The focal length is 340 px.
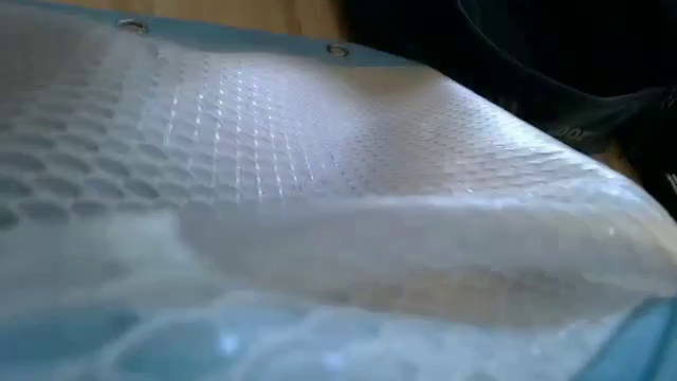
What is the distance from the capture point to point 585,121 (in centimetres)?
24.5

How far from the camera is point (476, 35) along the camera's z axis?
8.05 inches

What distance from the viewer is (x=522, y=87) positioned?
0.217 metres

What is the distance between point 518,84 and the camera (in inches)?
8.49

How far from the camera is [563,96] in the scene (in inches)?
8.55

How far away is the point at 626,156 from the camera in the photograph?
1.230 feet

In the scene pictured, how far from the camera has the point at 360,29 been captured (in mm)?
246

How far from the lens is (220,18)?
0.661ft
